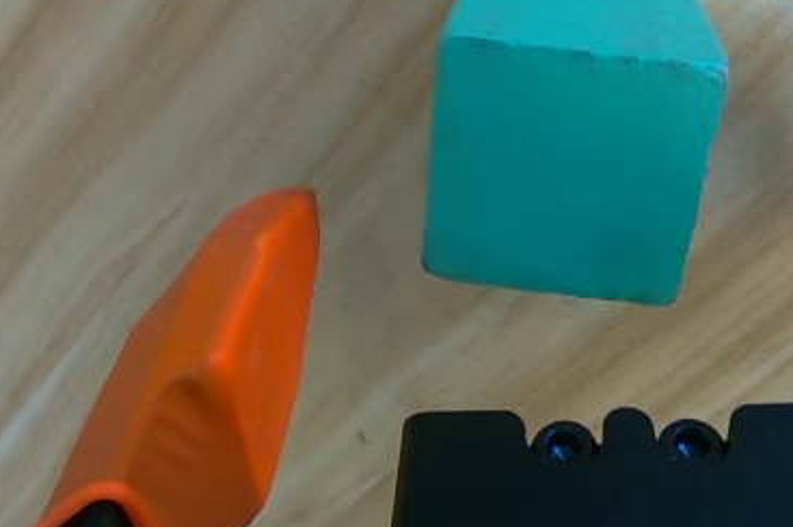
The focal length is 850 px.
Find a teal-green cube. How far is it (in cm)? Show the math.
Position in the image: (580, 89)
Edges: (434, 119), (709, 151)
Apparent span = √((709 - 434)² + (151 - 119)²) = 277 px
True span ≈ 3.9 cm
Depth = focal length × true span / apparent span = 850 × 3.9 / 277 = 12.0 cm
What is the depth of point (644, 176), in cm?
12.3
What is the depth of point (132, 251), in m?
0.185
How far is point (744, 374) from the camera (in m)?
0.189
